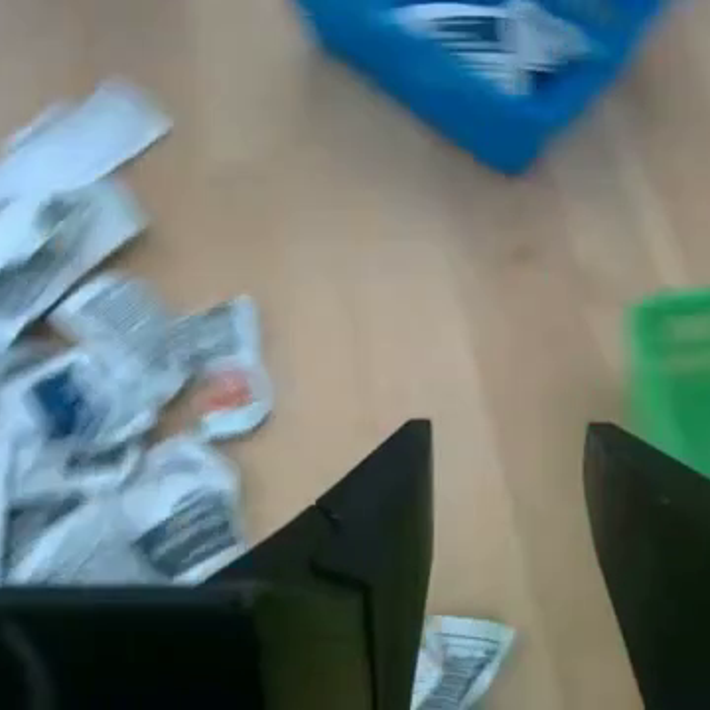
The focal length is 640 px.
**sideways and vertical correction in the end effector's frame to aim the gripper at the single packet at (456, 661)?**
left 0.3 inches / down 4.5 inches

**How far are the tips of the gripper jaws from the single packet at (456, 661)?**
about 5.3 inches

